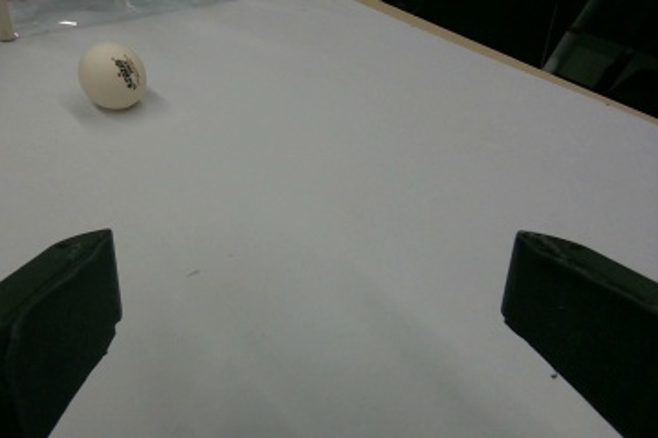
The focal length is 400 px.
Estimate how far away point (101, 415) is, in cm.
13.3
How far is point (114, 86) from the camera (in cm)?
23.3
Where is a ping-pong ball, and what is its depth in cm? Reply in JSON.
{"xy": [112, 70], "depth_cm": 23.0}
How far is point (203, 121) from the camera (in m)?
0.258
